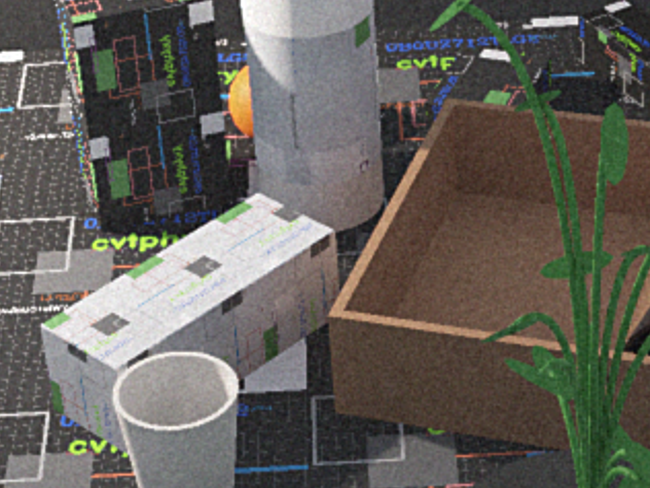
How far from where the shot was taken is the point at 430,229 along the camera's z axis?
158.7 cm

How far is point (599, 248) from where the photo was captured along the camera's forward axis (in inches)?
40.12

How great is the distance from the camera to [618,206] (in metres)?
1.606

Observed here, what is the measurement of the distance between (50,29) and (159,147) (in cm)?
39.6

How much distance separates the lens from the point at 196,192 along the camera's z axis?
1.639 metres

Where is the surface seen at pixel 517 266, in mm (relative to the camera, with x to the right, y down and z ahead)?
(129, 15, 1564)

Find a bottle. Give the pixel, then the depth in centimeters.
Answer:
[309,19], 152.1 centimeters

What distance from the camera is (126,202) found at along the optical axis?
5.335 feet

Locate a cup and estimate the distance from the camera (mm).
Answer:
(186, 456), 1313 mm

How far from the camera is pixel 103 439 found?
56.76 inches

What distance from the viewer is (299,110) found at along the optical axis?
5.121 feet

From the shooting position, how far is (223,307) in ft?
4.737

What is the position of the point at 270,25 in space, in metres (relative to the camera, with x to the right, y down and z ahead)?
(-0.036, -0.143, 1.531)
